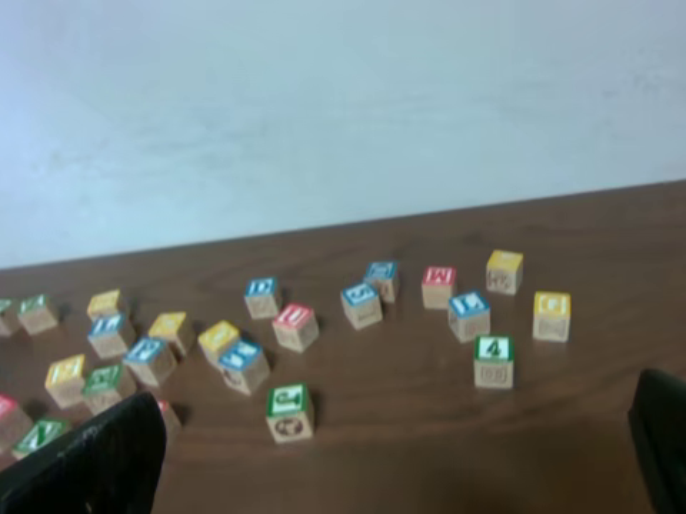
- From the wrist camera, does the blue-lettered block located at (x=243, y=363) show up left or right of the gripper? Reply in plain English.
- Left, I think.
- Tell me the along-axis distance from the gripper's tips to the blue-lettered block located at (x=243, y=363). Roughly is fine. Reply in plain English.
- Around 0.25 metres forward.
- Which way to the cube located at (x=552, y=301) from the tool tip, left or right? Reply in plain English.
- Right, judging by the image.
